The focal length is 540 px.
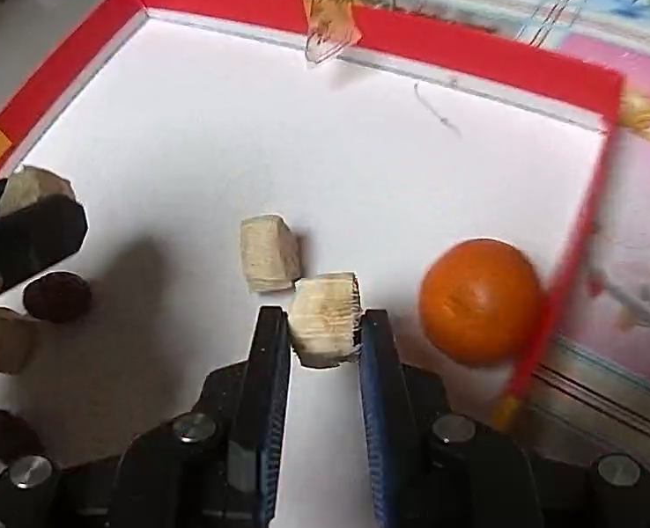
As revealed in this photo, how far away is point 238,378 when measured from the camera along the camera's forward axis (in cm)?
9.2

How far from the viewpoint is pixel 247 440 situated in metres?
0.074

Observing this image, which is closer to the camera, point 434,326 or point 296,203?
point 434,326

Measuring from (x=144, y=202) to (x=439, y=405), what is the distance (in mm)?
157

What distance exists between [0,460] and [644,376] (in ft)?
0.675

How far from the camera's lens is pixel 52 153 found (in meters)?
0.241

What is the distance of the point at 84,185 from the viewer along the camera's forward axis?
0.222 m

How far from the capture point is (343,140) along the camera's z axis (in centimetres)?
19.6

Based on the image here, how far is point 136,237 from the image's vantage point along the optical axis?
0.656 ft

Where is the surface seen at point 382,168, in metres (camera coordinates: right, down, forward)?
(0.020, -0.033, 0.186)

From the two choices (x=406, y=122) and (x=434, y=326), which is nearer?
(x=434, y=326)

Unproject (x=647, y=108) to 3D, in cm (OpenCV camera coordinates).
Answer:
(12.0, -5.3, 16.9)

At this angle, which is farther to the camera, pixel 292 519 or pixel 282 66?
pixel 282 66

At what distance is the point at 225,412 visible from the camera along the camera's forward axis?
82 mm

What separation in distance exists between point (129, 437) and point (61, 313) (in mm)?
54

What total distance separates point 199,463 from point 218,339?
10.2cm

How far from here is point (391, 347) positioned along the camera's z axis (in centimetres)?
10.0

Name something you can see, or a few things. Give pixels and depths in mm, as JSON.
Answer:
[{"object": "pale cut chunk", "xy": [323, 328], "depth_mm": 110}]
